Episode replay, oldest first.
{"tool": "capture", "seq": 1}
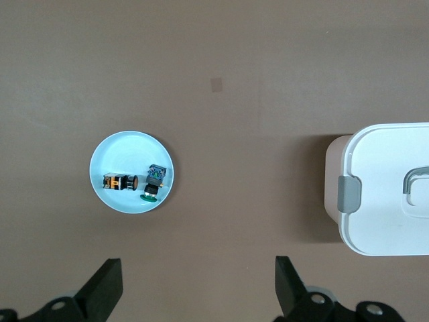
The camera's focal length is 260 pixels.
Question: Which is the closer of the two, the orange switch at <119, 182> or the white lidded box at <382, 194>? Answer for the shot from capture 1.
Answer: Looking at the orange switch at <119, 182> and the white lidded box at <382, 194>, the camera sits closer to the white lidded box.

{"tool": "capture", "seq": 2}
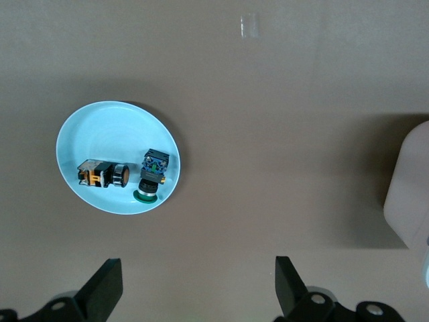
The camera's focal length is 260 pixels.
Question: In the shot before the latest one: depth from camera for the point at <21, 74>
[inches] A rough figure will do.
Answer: Measured from the camera, the point at <21, 74> is 22 inches away.

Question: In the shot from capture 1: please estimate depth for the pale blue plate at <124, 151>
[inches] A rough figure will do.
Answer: Seen from the camera, the pale blue plate at <124, 151> lies at a depth of 23 inches.

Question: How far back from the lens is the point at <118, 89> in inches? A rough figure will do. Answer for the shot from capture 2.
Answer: Measured from the camera, the point at <118, 89> is 15 inches away.

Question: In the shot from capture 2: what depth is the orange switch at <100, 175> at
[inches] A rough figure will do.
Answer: From the lens, the orange switch at <100, 175> is about 15 inches away.

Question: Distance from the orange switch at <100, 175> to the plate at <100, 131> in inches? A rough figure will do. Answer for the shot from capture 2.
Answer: The estimated distance from the orange switch at <100, 175> to the plate at <100, 131> is 3 inches.

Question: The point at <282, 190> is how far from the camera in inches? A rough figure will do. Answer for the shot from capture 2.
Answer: The point at <282, 190> appears at a camera distance of 17 inches.

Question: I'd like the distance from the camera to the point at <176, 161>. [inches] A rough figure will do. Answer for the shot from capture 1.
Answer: The distance from the camera to the point at <176, 161> comes out to 23 inches.

